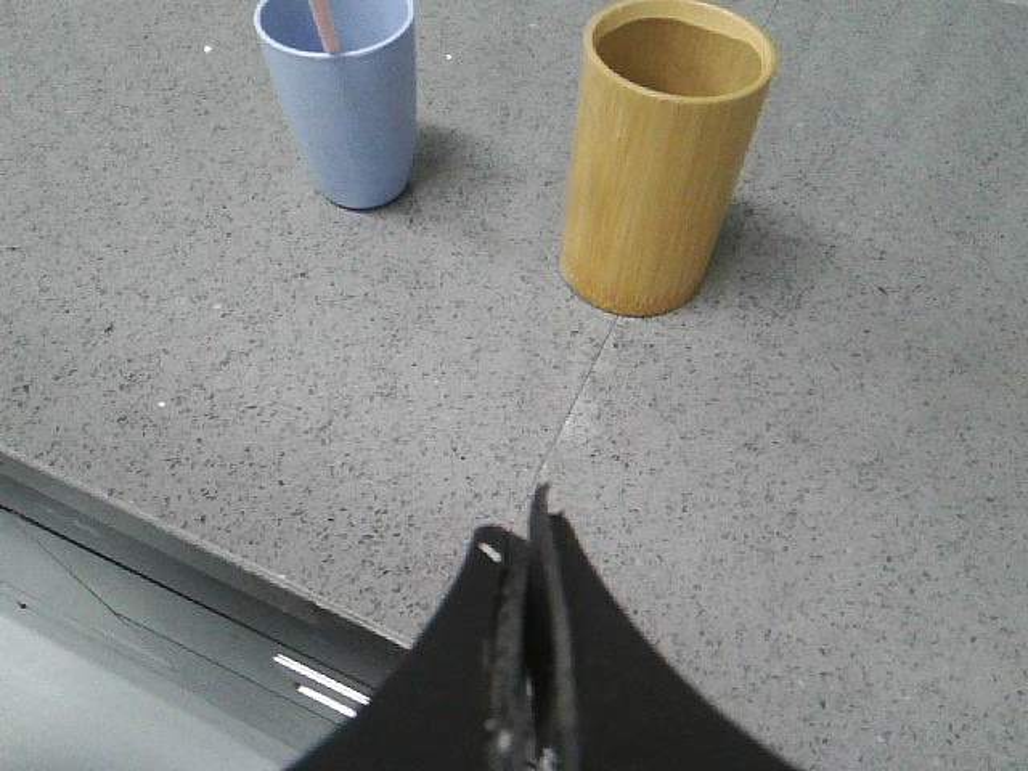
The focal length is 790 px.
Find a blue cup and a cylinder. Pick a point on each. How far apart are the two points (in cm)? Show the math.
Blue cup: at (350, 100), depth ≈ 39.0 cm
Cylinder: at (677, 71), depth ≈ 37.9 cm
Gap in the image plane ≈ 15.8 cm
Depth gap = 39.0 - 37.9 = 1.1 cm
Total distance = √(gap in the image plane² + depth gap²) = √(15.8² + 1.1²) = 15.8 cm
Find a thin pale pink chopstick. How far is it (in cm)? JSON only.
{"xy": [330, 40], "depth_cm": 36.1}
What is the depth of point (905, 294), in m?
0.43
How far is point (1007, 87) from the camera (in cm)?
55.6
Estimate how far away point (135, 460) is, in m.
0.36
